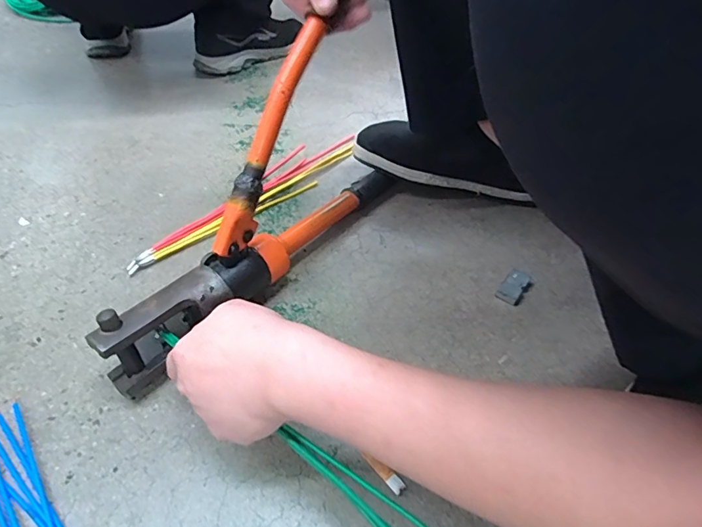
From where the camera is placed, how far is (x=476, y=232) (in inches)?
23.05

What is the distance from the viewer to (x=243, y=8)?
0.801m

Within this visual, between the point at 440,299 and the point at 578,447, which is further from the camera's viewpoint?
the point at 440,299

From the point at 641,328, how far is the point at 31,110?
0.922 m

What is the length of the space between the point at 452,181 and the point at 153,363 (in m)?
0.420

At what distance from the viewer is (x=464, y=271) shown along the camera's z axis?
1.754 feet

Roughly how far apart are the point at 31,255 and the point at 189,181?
214 millimetres

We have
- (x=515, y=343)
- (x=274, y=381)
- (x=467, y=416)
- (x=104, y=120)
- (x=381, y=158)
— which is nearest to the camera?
(x=467, y=416)

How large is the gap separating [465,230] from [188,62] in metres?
0.665

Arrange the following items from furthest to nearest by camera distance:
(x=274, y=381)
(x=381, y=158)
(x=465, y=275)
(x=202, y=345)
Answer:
(x=381, y=158), (x=465, y=275), (x=202, y=345), (x=274, y=381)

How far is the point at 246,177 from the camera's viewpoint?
423mm

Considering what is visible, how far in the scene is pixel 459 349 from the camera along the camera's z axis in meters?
0.461

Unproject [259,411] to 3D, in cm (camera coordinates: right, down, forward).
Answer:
(-6.0, 9.6, 29.5)

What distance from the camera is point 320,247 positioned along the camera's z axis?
1.812 feet

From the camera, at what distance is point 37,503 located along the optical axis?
343 millimetres

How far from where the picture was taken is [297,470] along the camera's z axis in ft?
1.231

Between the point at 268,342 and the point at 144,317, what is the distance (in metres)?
0.160

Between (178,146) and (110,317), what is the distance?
1.320 feet

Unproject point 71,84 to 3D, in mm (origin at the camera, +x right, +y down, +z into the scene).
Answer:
(-527, -337, 830)

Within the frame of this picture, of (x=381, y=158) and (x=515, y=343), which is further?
(x=381, y=158)

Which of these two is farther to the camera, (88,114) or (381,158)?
(88,114)

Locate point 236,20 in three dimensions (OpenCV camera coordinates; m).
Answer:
(-0.205, -0.431, 0.805)

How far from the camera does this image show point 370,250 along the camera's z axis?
0.553 m
